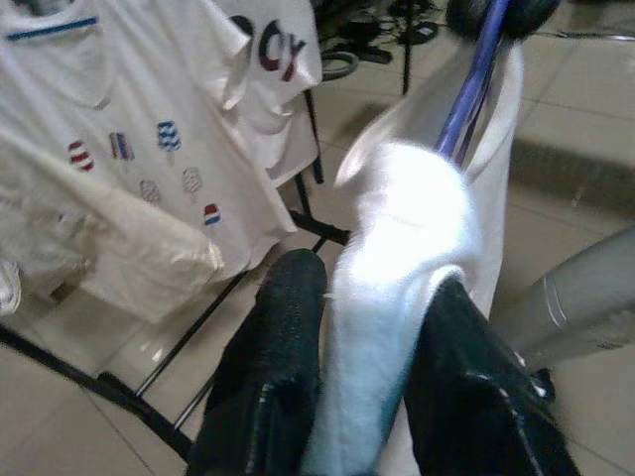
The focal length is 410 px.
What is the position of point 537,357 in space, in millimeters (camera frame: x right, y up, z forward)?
(266, -139, 480)

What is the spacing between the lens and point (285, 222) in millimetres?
838

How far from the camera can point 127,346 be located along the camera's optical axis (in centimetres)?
102.1

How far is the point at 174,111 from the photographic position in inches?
24.35

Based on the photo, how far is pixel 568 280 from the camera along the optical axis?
0.406 m

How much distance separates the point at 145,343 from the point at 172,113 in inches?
25.40

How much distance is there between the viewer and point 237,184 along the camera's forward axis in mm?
754

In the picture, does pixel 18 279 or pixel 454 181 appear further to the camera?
pixel 18 279

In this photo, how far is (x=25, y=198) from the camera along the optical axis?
0.422 metres

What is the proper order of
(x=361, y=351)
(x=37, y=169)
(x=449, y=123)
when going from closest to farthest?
(x=361, y=351), (x=449, y=123), (x=37, y=169)

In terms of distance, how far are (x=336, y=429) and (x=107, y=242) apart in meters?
0.478

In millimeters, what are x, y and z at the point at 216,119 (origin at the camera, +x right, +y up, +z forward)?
(-166, 201, 647)

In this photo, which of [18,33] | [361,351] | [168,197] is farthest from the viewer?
[168,197]

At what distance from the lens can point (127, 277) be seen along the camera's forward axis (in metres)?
0.516

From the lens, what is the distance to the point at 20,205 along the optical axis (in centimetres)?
43.0

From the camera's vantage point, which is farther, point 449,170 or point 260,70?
point 260,70

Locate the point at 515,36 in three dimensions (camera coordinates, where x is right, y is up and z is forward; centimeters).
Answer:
(6.2, 6.5, 12.4)

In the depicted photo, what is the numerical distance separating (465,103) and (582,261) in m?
0.359

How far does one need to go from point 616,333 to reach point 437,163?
420 millimetres

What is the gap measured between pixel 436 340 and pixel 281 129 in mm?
859

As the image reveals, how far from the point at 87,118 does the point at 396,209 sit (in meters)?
0.670

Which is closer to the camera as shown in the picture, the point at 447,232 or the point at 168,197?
the point at 447,232

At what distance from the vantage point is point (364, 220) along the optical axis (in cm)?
7.6
